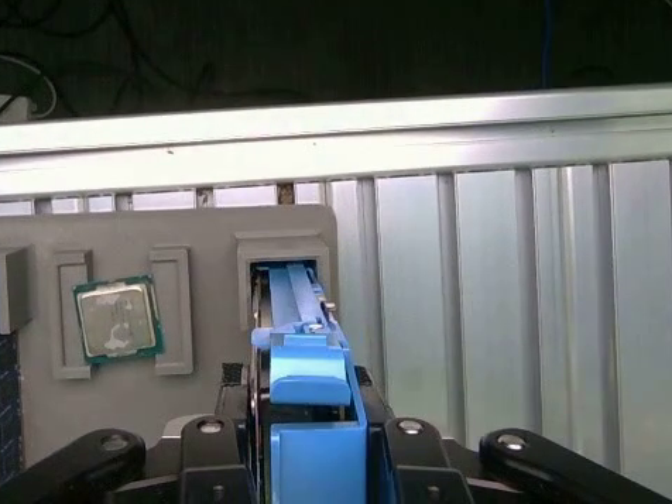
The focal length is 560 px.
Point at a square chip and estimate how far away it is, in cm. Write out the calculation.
Position in the image: (117, 309)
Endpoints: (81, 325), (156, 313)
Size in pixels = sqrt((156 - 81)^2 + (325 - 313)^2) = 76 px
Physical size: about 3.5 cm
Distance = focal length * physical size / size in pixels = 560 * 3.5 / 76 = 25.8 cm
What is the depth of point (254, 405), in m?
0.127
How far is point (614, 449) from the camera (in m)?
0.287
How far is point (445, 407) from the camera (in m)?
0.284
